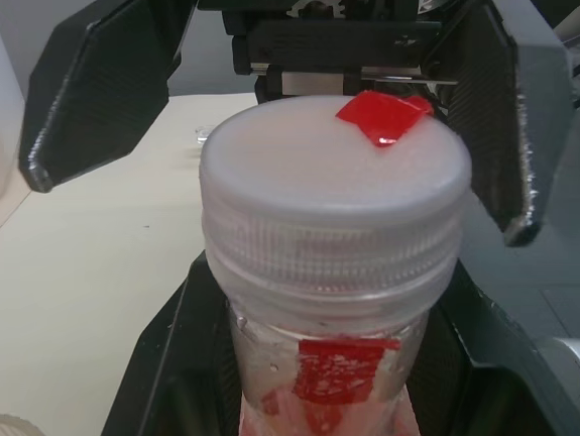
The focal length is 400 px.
Of the pair the spot at pixel <390, 15> and the spot at pixel <537, 26>, the one farther out is the spot at pixel <390, 15>.
Of the pair the spot at pixel <112, 141> and the spot at pixel <414, 147>, the one farther out is the spot at pixel <112, 141>.
The spot at pixel <216, 322> is at a depth of 6.1cm.
The distance between the lens and the spot at pixel <273, 433> is 7.0cm.
Looking through the camera, the spot at pixel <365, 391> is about 6.1cm away.
